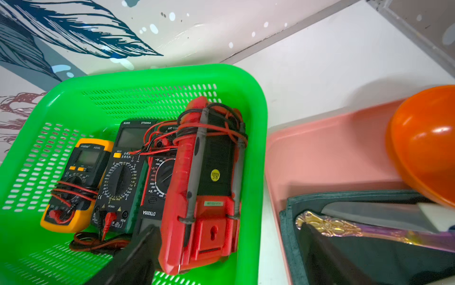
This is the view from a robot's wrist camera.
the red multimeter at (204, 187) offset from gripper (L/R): Left 1.0 inches.
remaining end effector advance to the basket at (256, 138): 3.0 inches.
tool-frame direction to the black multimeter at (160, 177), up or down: Down.
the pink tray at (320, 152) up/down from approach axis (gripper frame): Down 0.9 inches.
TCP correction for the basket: Right 1.0 inches / up 0.9 inches.
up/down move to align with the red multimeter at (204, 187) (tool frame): Down 0.9 inches.
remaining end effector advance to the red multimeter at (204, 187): 2.4 inches.
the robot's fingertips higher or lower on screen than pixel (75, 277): Higher.
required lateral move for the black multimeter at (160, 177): Left.
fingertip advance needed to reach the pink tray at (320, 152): 5.1 inches.
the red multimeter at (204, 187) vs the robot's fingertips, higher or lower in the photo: Higher.
